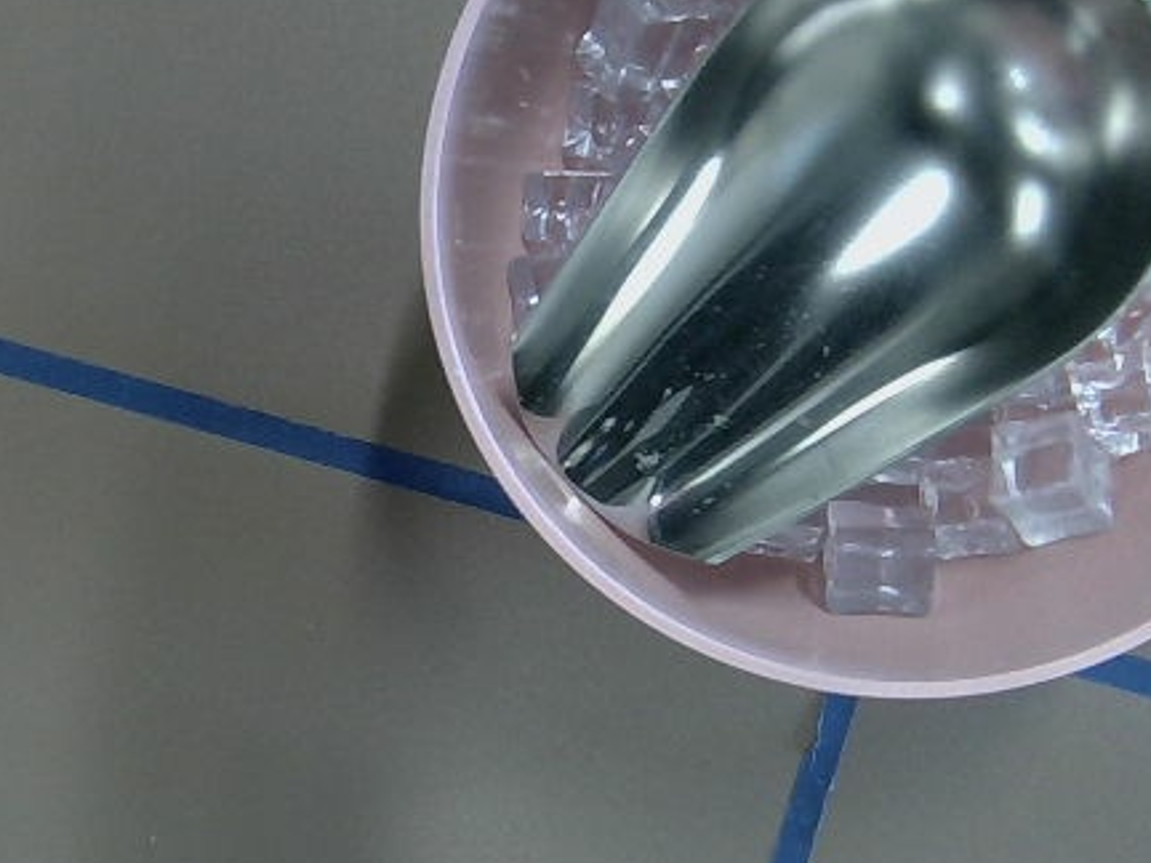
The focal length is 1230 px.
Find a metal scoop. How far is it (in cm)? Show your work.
Location: (869, 219)
Edges: (743, 15), (1074, 347)
Apparent size = √((1074 − 743)² + (347 − 15)²) = 469 px
Actual size ≈ 9.8 cm
Distance from the camera = focal length × actual size ÷ apparent size = 1230 × 9.8 ÷ 469 = 25.7 cm
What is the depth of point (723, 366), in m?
0.282
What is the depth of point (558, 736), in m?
0.357
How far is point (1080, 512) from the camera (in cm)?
29.5
